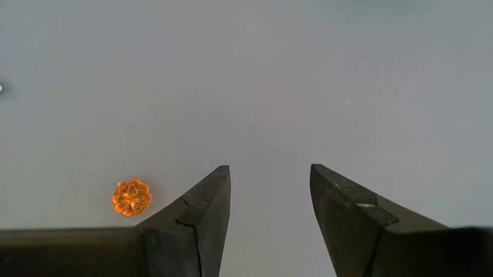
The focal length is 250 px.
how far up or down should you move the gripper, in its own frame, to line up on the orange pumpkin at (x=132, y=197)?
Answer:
Down: 36 mm
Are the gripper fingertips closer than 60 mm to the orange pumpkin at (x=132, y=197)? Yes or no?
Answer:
No
